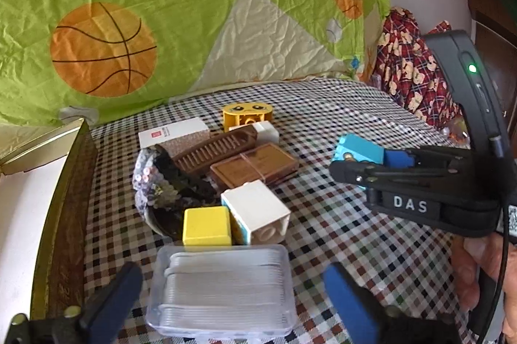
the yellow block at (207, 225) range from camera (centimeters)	13.8
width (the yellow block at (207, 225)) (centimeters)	2.9
